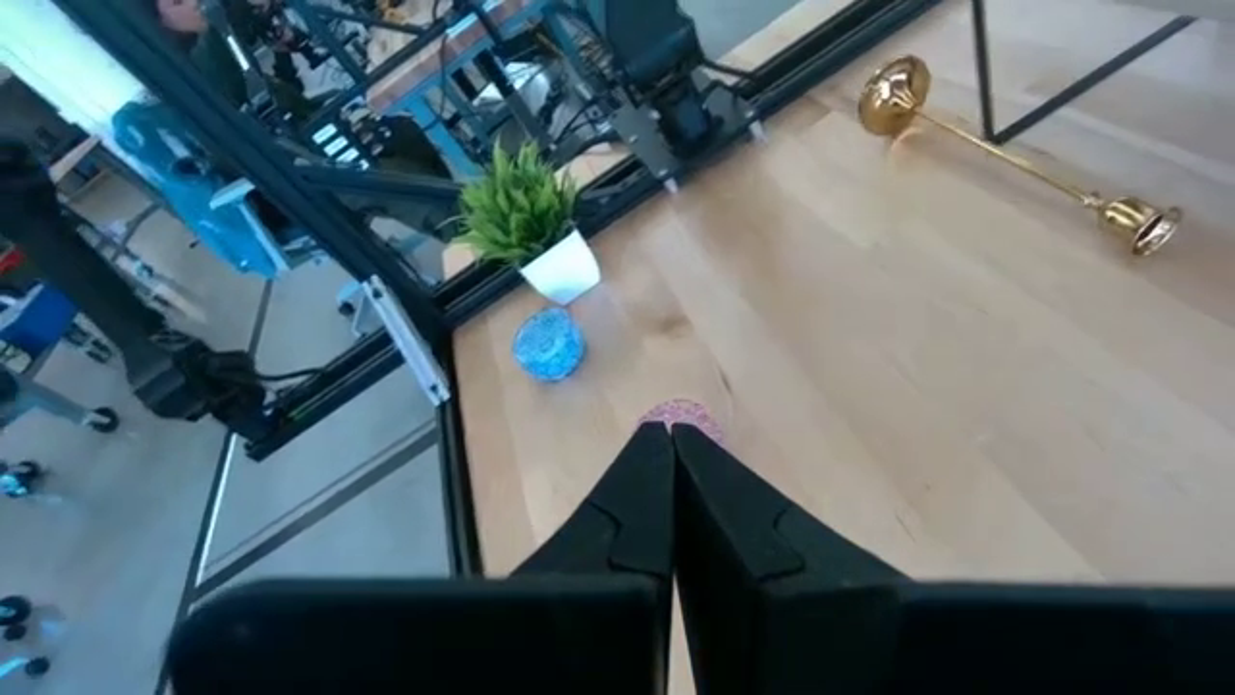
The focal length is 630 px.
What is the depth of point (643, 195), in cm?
68.8
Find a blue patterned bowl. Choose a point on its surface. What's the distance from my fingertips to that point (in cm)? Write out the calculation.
Where the fingertips would meet: pixel (675, 449), depth ≈ 10.9 cm
Blue patterned bowl: pixel (550, 346), depth ≈ 54.8 cm
Ahead = object depth − fingertip depth = 54.8 − 10.9 = 43.9 cm
Right of the fingertips ≈ -6.6 cm
Down from the fingertips ≈ -1.5 cm
Distance = √(ahead² + right² + down²) = √(43.9² + (-6.6)² + (-1.5)²) = 44.4 cm
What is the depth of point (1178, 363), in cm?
33.1
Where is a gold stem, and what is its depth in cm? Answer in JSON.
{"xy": [1091, 201], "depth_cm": 41.2}
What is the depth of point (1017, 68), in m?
0.53
